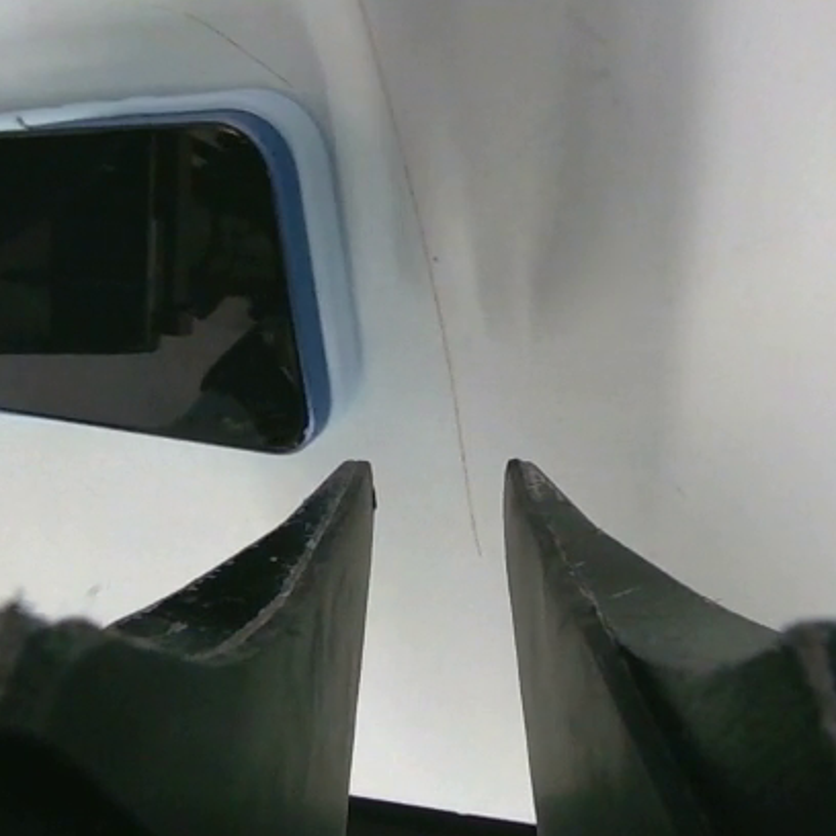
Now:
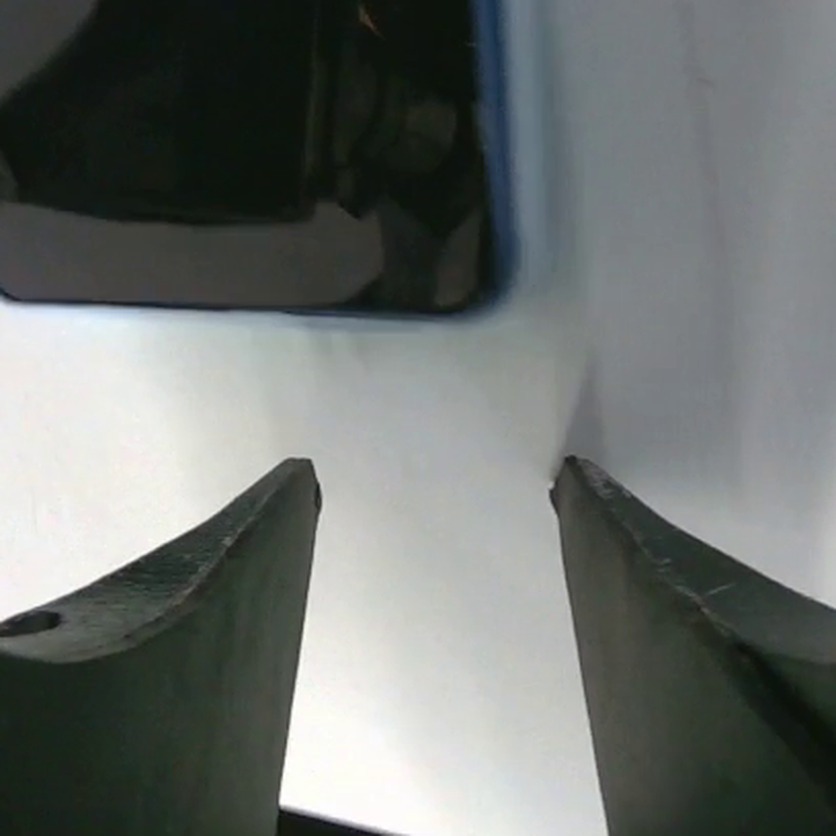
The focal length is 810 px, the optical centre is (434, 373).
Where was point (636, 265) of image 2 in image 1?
[381, 379]
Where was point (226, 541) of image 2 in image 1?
on the gripper
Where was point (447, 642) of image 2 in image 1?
hidden
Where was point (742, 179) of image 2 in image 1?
[449, 329]
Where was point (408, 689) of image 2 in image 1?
hidden
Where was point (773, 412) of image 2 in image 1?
[482, 485]
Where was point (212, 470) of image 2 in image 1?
[63, 506]
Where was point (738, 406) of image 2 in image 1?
[459, 479]
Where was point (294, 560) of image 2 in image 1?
on the gripper
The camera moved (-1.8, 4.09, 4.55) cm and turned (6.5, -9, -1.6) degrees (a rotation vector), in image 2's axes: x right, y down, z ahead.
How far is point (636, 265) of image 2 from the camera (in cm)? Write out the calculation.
In image 1: (381, 379)
Lens distortion: small
Without the rotation = (381, 379) rotated by (-6.5, 9, 1.6) degrees = (507, 472)
Parallax in y = 472 − 265 = 207 px
Pixels from centre = 472 − 373 = 99 px
Depth = (focal length × move down − pixels from centre × move ahead) ÷ parallax = (810 × 4.09 − 99 × 4.55) ÷ 207 = (3312.9 − 450.45) ÷ 207 = 2862.45 ÷ 207 = 13.8 cm
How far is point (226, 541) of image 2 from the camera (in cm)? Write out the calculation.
In image 1: it moves with the camera, so can't triangulate
Estimated depth ≈ 10.1 cm
